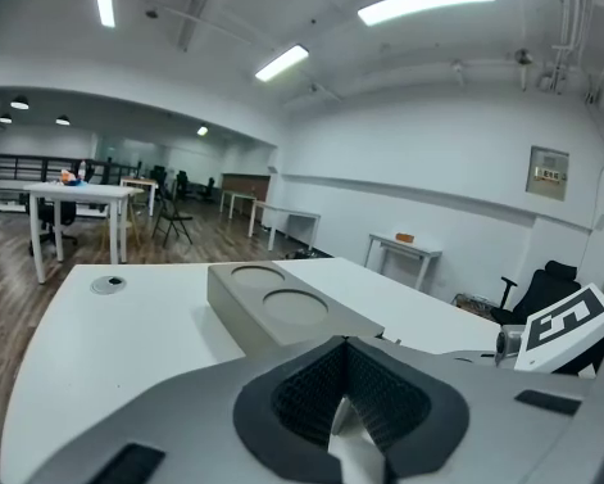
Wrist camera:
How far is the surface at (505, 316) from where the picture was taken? 1.0 m
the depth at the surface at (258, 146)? 5.3 m
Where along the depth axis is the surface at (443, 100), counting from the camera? 1.8 m
